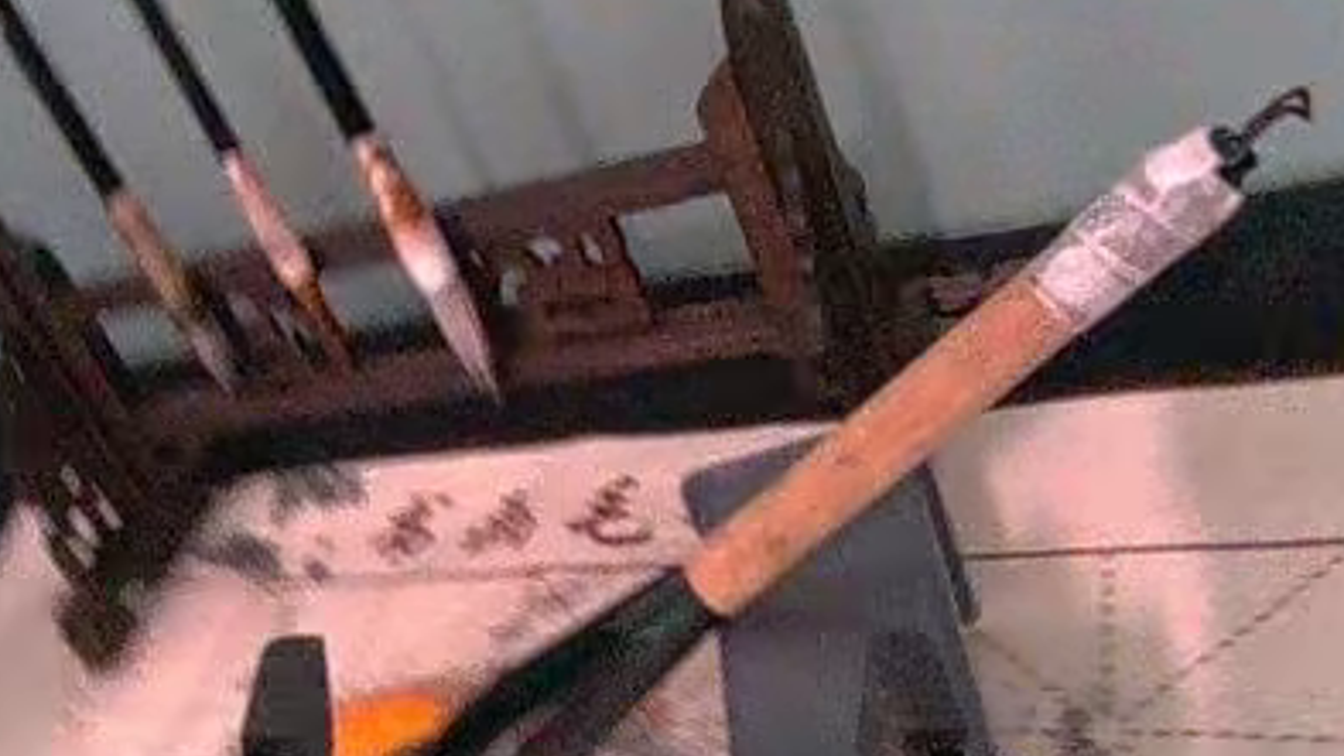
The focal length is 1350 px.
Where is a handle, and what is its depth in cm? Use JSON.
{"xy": [1171, 200], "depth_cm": 19.6}
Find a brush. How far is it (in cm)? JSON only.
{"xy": [518, 744], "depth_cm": 25.6}
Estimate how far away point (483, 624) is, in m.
0.371
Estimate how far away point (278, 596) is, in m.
0.420
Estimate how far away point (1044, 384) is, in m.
0.360
